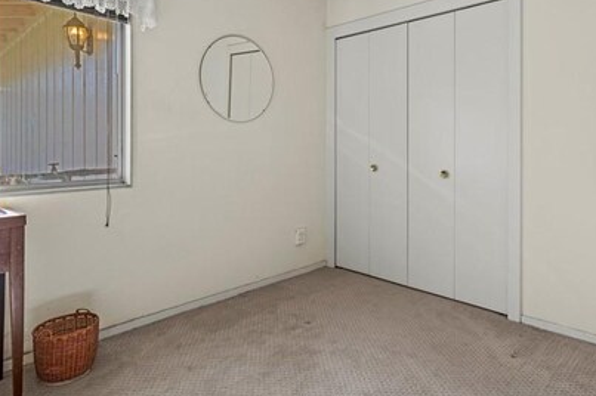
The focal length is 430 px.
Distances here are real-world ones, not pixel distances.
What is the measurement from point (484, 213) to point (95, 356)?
229cm

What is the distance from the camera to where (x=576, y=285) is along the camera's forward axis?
7.51 feet

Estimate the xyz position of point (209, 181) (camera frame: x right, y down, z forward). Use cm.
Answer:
(-57, -13, 294)

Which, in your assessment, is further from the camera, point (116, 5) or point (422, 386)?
point (116, 5)

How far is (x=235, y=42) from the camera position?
2.96 meters

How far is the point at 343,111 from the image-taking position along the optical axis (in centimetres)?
350

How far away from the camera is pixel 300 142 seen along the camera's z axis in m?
3.46

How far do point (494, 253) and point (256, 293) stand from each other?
164 cm

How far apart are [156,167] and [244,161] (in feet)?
2.09

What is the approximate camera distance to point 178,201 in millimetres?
2811

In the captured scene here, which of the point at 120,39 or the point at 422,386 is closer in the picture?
the point at 422,386

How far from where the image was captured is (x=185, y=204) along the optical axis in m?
2.85

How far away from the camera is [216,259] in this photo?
3.03m

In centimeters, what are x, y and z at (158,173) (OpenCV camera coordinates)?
(-83, -16, 271)

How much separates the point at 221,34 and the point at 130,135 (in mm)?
904

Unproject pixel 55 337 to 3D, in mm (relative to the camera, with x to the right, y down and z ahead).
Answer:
(-1046, 596, 2096)

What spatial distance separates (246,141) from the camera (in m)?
3.10

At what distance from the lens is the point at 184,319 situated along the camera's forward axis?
2.79 metres

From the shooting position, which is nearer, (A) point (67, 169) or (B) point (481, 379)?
(B) point (481, 379)

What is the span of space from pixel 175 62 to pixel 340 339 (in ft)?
6.25

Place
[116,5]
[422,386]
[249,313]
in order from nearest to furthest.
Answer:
1. [422,386]
2. [116,5]
3. [249,313]

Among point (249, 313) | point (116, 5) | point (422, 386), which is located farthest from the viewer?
point (249, 313)

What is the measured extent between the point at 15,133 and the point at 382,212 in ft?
7.68
